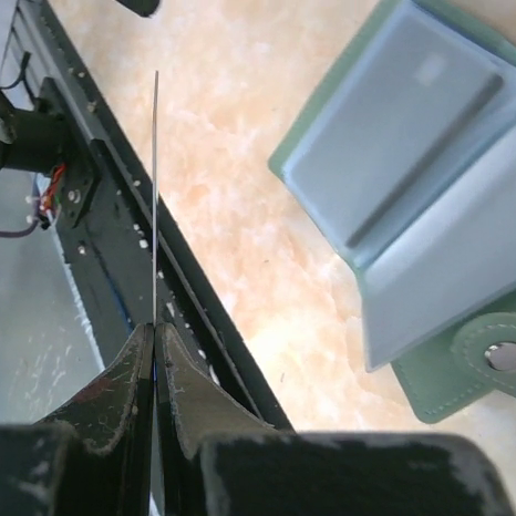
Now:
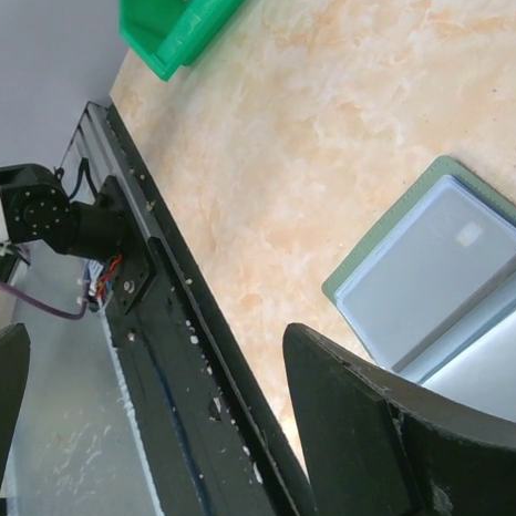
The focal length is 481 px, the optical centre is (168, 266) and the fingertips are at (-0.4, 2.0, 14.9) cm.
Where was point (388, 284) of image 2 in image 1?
[339, 146]
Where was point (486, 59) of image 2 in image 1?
out of view
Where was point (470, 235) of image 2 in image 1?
[431, 70]
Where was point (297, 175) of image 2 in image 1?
[238, 38]
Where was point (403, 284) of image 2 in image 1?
[356, 143]
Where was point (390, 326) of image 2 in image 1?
[341, 194]
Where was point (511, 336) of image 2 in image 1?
[481, 185]
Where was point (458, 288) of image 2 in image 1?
[419, 137]
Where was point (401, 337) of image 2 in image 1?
[355, 206]
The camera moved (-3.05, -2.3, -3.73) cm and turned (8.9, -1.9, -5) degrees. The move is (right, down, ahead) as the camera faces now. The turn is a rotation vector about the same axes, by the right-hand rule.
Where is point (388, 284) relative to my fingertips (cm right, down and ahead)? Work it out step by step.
In image 1: (339, 146)
Lens distortion: small
Corrected for the turn = (339, 146) rotated by (-8.9, 1.9, 5) degrees = (359, 238)
Disparity in y = 238 − 284 = -46 px
Pixels from centre = 238 − 266 = -28 px
Depth = (focal length × move down − pixels from centre × move ahead) / disparity = (481 × (-2.3) − (-28) × (-3.73)) / (-46) = (-1106.3 − 104.44) / (-46) = -1210.74 / (-46) = 26.3 cm
Right of the camera = (x − centre x) × depth / focal length = (388 − 168) × 26.3 / 481 = 12.0 cm
Down from the camera = (y − centre y) × depth / focal length = (284 − 266) × 26.3 / 481 = 1.0 cm
Offset = (right, down, depth) − fingertips = (12.0, 1.0, 26.3) − (-0.4, 2.0, 14.9) = (12.4, -1.0, 11.4) cm
If I closed now, would that point be between the fingertips? no
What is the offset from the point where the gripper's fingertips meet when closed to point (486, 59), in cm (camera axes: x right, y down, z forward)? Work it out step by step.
In image 1: out of view, so can't triangulate
Estimated depth ≈ 24.8 cm
Right of the camera ≈ 16.7 cm
Down from the camera ≈ -10.9 cm
Offset = (right, down, depth) − fingertips = (16.7, -10.9, 24.8) − (-0.4, 2.0, 14.9) = (17.1, -12.9, 9.9) cm
If I closed now, would that point be between the fingertips? no
